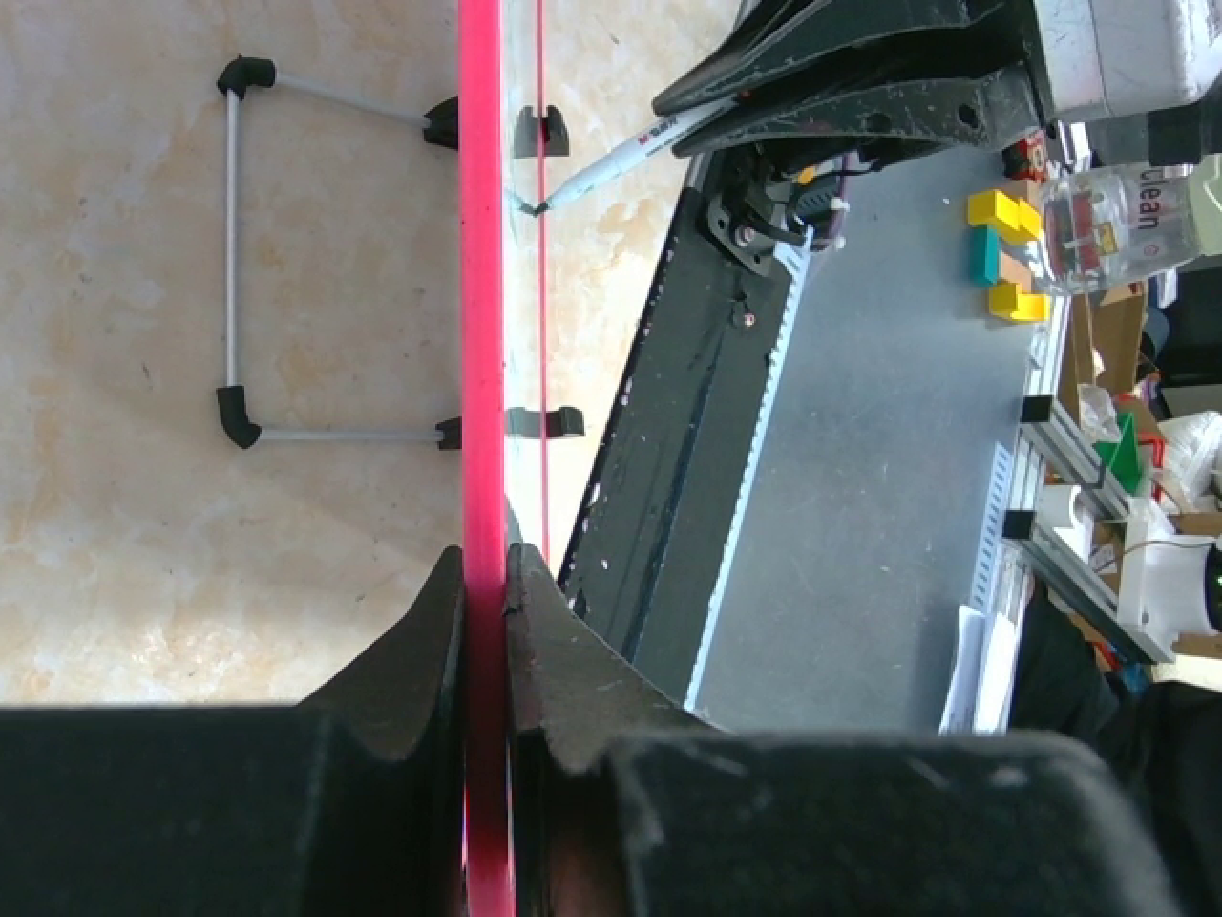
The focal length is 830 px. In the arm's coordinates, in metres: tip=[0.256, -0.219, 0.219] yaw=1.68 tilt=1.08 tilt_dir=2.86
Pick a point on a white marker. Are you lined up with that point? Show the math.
White marker: pixel (676, 125)
Going straight down, the gripper lands at: (179, 543)
Error right in the image ≈ 0.130 m
Error up in the image ≈ 0.149 m
Image right, in the arm's axes = (cos(yaw), sin(yaw)) = (cos(1.68), sin(1.68)) = (-0.109, 0.994)
Image up, in the arm's axes = (-sin(yaw), cos(yaw)) = (-0.994, -0.109)
Move = error right × image right + error up × image up = 0.130 × (-0.109, 0.994) + 0.149 × (-0.994, -0.109) = (-0.162, 0.113) m
New position = tip + move = (0.256, -0.219) + (-0.162, 0.113) = (0.094, -0.106) m
Length of the move = √((-0.162)² + 0.113²) = 0.198 m
Lined up (within 0.02 m)? 0.198 ≥ 0.02, so no
